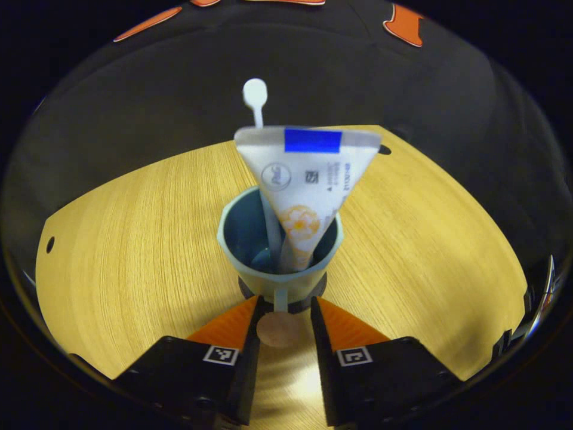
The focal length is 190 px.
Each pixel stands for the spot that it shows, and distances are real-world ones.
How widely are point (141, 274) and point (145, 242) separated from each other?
5.9cm

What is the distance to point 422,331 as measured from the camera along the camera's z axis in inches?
5.45

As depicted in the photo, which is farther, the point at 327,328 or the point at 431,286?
the point at 431,286

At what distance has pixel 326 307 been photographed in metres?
0.120

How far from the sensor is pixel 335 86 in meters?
0.286

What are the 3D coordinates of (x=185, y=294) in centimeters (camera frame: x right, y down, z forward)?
(-11.8, 10.4, 18.3)

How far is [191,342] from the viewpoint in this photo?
62 mm

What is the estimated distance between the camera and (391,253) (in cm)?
21.5

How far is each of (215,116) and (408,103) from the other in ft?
1.582

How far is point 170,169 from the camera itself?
0.336m

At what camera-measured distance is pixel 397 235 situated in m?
0.234

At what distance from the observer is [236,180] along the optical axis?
315mm

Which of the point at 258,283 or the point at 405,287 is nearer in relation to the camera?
the point at 258,283

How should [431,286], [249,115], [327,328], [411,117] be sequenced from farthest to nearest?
1. [411,117]
2. [249,115]
3. [431,286]
4. [327,328]

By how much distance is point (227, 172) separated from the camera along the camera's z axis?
1.074ft

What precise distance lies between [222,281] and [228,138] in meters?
0.295

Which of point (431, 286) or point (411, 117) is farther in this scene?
point (411, 117)

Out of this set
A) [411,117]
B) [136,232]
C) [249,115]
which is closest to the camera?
[136,232]

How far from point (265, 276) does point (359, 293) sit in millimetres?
138

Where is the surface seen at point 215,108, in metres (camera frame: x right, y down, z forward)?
(-0.122, -0.208, 0.265)

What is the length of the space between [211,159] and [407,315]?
439 millimetres

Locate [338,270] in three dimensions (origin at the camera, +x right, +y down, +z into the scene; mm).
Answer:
(60, 72, 203)

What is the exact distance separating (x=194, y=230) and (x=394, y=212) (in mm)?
298
